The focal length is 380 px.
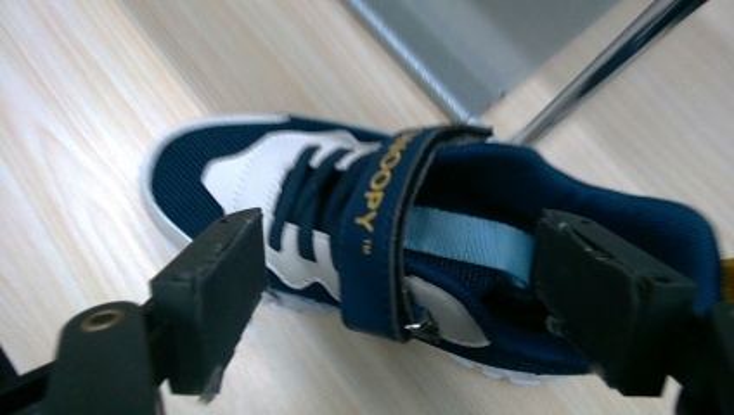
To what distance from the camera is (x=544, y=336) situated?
11.8cm

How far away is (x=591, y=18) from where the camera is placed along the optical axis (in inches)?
9.53

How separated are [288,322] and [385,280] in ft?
0.34

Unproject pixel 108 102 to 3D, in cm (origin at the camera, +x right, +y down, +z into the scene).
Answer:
(-14.0, -5.6, 20.2)

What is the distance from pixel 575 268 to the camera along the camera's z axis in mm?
78

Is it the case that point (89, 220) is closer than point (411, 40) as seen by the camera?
Yes

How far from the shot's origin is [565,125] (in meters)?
0.23

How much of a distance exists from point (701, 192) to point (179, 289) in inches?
11.21

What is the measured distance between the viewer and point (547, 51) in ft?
0.77

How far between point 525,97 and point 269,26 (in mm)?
158

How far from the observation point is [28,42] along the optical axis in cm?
20.5

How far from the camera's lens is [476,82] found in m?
0.22

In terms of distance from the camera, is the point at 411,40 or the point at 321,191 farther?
the point at 411,40

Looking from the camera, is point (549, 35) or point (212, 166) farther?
point (549, 35)

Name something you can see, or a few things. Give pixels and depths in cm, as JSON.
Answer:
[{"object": "shoe", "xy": [347, 208], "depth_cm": 10.8}]

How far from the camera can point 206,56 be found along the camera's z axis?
21.3cm

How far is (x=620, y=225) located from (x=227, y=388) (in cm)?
17.4

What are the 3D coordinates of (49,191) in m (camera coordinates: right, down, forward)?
(-0.160, -0.008, 0.189)
